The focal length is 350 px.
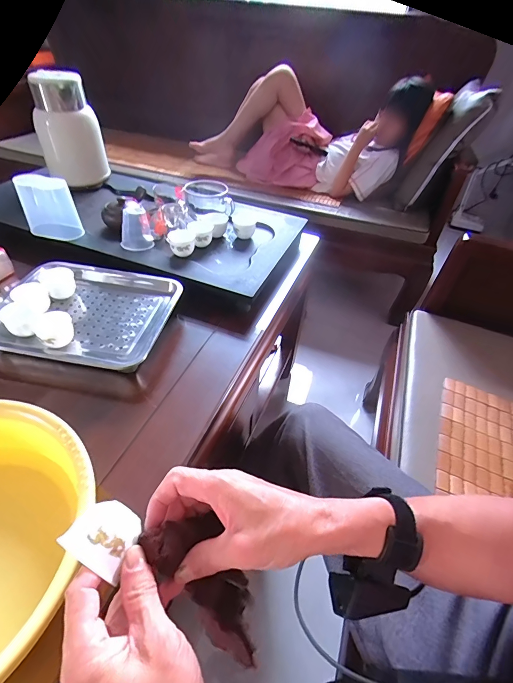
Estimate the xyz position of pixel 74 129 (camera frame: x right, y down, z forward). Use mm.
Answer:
(-472, -551, 919)

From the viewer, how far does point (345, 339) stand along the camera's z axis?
1563mm

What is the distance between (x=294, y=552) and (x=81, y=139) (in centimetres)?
108.3

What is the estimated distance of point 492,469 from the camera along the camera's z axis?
610mm

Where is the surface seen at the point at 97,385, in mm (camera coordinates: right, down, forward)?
(-265, 74, 592)

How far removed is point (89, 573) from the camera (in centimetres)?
24.3

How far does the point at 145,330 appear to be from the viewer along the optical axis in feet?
2.017

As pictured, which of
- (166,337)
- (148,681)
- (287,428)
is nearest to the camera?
(148,681)

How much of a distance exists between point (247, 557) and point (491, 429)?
60.9cm

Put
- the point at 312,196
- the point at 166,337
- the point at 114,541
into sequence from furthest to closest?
the point at 312,196, the point at 166,337, the point at 114,541

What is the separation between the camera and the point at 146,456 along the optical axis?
494 mm

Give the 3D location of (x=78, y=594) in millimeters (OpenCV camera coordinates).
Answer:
(-117, 167, 233)

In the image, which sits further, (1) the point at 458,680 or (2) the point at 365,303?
(2) the point at 365,303

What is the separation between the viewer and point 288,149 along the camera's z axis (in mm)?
1491

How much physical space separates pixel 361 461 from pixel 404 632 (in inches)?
7.59

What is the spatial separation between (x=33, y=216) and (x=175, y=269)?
0.351 m

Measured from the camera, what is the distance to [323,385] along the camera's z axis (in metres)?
1.260

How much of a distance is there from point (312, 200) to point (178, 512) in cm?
140.4

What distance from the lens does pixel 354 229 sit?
4.414 feet

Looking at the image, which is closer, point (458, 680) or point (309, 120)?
point (458, 680)

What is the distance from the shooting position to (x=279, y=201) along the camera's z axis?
1.455 m

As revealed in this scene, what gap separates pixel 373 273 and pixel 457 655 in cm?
123.5

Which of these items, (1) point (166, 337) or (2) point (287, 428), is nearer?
(2) point (287, 428)
